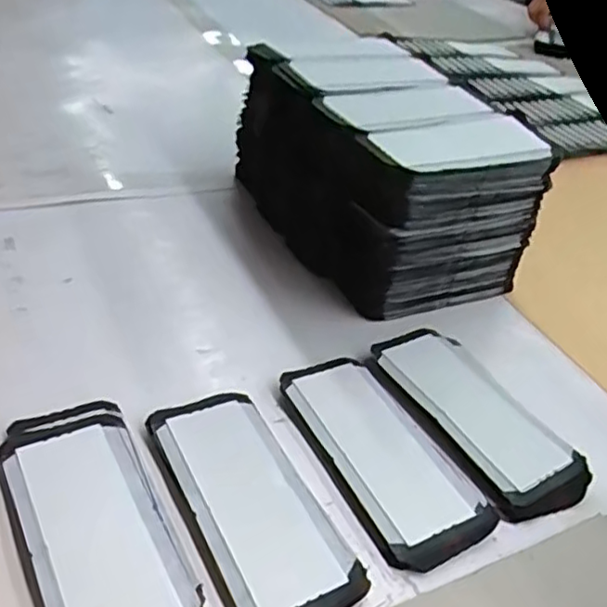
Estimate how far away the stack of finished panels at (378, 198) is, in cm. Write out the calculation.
Endpoints: (236, 165), (557, 165)
True span ≈ 31.4 cm
Span in pixels = 557 − 236 = 321 px
Focal length ≈ 650 px
Distance = focal length × true span ÷ span in pixels = 650 × 31.4 ÷ 321 = 63.6 cm
